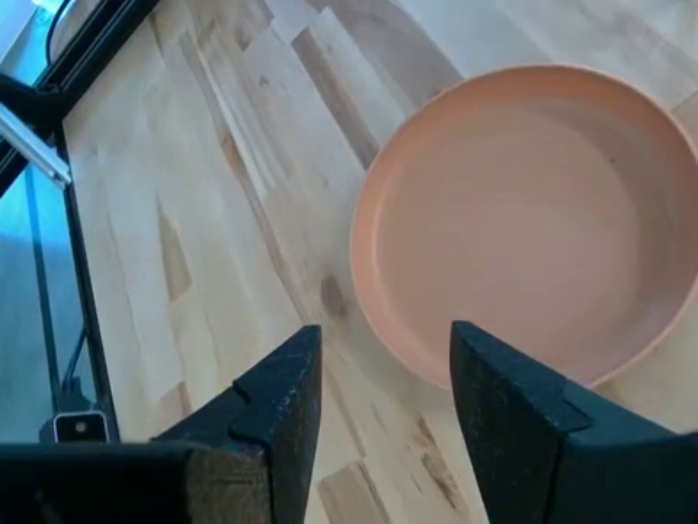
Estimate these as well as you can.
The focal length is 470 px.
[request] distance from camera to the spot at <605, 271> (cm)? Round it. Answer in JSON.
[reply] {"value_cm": 24}
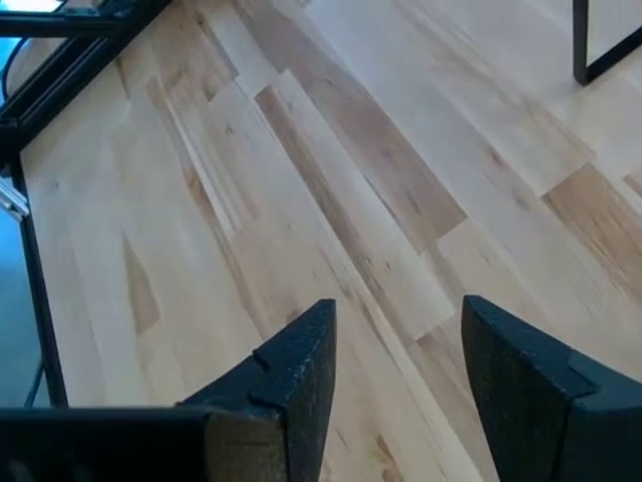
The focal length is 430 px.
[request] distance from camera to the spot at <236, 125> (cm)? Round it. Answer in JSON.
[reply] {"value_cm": 43}
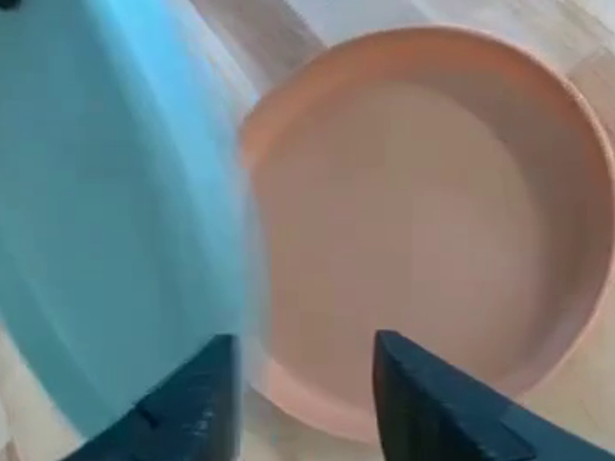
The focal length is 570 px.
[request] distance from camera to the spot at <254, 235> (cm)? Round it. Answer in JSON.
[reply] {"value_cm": 30}
